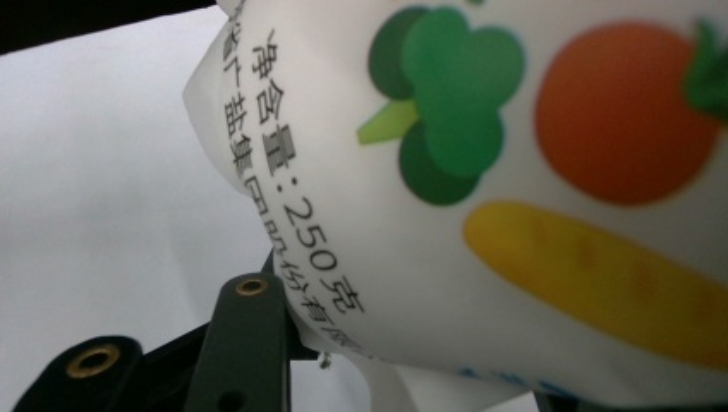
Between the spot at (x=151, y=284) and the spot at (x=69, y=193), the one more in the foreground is the spot at (x=151, y=284).
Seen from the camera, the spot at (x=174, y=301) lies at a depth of 14.2 cm.
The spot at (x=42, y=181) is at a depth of 18.9 cm.
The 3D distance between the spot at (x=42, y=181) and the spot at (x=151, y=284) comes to 10.0 cm.
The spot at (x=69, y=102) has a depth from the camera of 23.6 cm.
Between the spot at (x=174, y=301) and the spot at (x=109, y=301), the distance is 2.6 cm.
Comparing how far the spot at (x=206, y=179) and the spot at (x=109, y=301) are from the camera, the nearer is the spot at (x=109, y=301).
